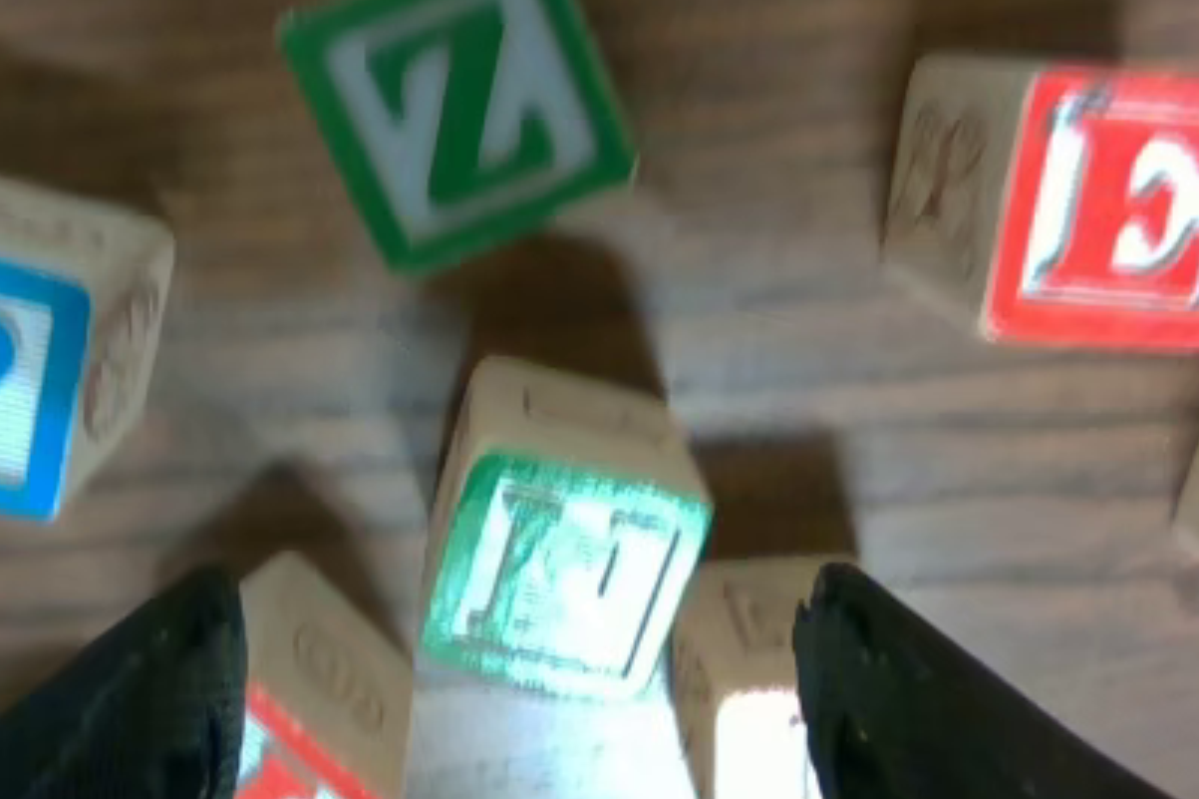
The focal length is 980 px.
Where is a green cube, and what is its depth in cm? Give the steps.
Location: (444, 64)
Edges: (332, 155), (590, 45)
Span in pixels = √((590 - 332)² + (155 - 45)²) = 280 px
Physical span ≈ 2.9 cm
Distance = focal length · physical span / span in pixels = 980 · 2.9 / 280 = 10.2 cm
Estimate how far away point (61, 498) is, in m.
0.112
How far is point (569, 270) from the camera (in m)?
0.137
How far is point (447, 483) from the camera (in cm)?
12.9
